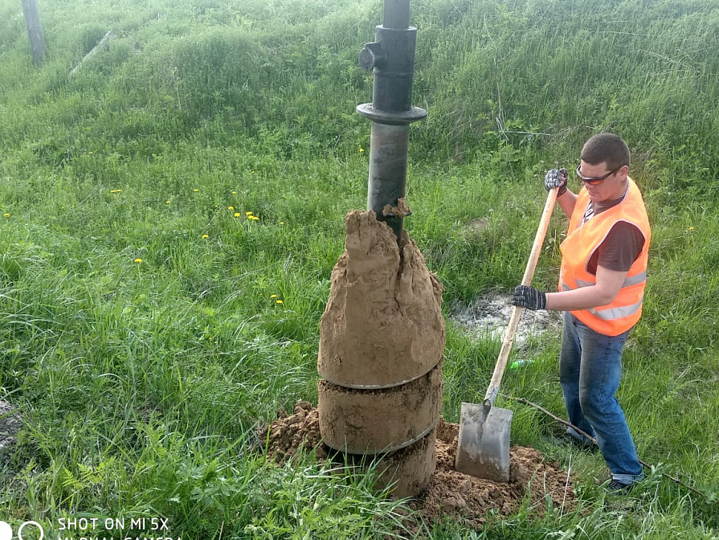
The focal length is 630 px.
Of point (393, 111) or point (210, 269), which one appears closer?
point (393, 111)

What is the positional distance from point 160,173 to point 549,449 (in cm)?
491

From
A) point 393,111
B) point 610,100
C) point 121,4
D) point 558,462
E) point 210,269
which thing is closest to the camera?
point 393,111

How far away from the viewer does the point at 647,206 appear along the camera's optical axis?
5595 mm

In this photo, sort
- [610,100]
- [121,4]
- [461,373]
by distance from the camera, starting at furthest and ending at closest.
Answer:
[121,4] > [610,100] > [461,373]

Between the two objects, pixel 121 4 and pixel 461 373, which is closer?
pixel 461 373

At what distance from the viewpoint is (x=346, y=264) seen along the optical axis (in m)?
2.59

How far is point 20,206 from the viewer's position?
5.43 metres

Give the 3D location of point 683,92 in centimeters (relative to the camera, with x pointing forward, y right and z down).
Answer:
(637, 327, -179)

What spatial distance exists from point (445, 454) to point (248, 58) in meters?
6.92

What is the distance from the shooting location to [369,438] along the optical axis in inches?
105

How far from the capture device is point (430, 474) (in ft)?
9.54

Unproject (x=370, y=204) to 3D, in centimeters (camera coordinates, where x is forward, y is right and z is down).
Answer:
(247, 4, -26)

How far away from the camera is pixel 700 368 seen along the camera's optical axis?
4.05 metres

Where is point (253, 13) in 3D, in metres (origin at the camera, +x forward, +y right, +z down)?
(10.08, -1.69, -4.08)

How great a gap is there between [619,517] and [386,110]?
1.94 meters

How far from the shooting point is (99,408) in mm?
2849

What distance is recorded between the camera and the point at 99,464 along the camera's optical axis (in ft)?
7.88

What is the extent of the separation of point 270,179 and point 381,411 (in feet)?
13.9

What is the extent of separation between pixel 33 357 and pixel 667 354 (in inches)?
148

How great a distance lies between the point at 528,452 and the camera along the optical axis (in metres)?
3.30

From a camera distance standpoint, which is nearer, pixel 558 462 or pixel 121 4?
pixel 558 462

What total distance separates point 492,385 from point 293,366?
115 cm
